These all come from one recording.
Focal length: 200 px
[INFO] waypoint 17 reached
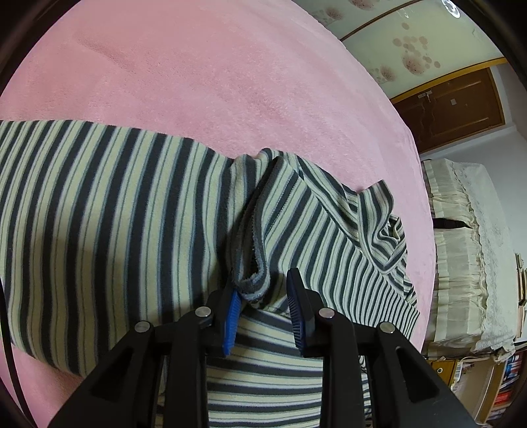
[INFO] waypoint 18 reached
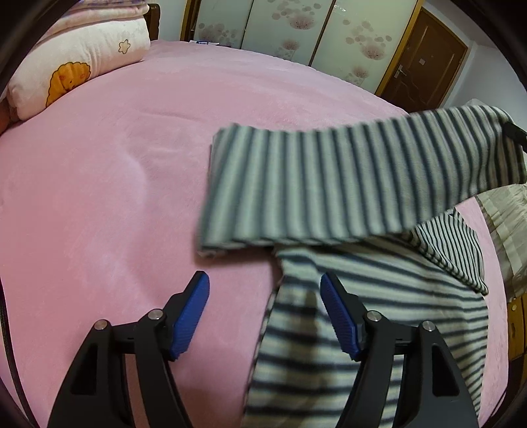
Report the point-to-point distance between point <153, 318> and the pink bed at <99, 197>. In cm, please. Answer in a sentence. The straight-line distance between point <153, 318> and the pink bed at <99, 197> is 14.1 centimeters.
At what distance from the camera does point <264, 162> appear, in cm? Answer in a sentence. Point <264, 162> is at a depth of 18.0 centimeters.
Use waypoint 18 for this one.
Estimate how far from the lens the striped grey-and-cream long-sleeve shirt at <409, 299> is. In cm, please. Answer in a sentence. The distance between the lens and the striped grey-and-cream long-sleeve shirt at <409, 299> is 14.5 centimeters.
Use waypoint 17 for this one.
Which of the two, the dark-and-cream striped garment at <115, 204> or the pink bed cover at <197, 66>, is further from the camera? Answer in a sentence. Depth comparison of the dark-and-cream striped garment at <115, 204> and the pink bed cover at <197, 66>: the farther is the pink bed cover.
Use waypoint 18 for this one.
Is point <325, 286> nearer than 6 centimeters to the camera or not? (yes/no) no
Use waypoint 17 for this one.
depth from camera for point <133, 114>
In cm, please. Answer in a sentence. Point <133, 114> sits 10.1 centimeters from the camera.
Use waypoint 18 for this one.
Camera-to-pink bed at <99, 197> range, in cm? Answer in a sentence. The pink bed at <99, 197> sits 13.9 centimeters from the camera.
